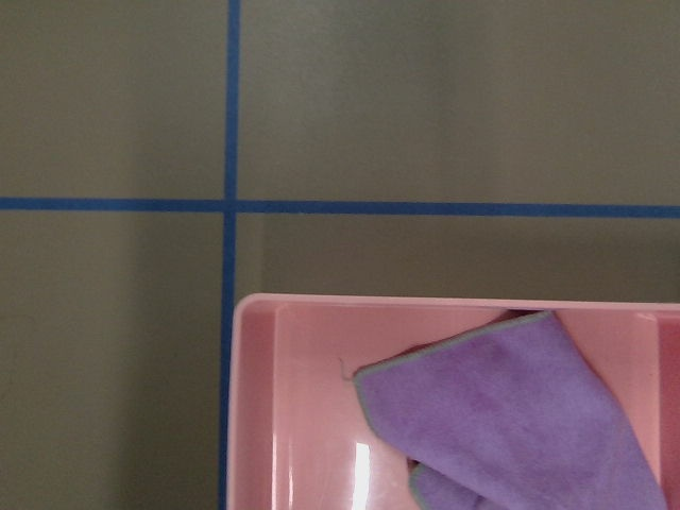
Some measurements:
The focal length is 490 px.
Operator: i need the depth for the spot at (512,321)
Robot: 14.9 in
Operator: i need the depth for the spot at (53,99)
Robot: 15.6 in
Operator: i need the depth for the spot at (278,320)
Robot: 15.1 in
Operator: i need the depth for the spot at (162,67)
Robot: 15.7 in
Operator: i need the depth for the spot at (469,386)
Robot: 14.8 in
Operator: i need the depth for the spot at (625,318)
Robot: 15.0 in
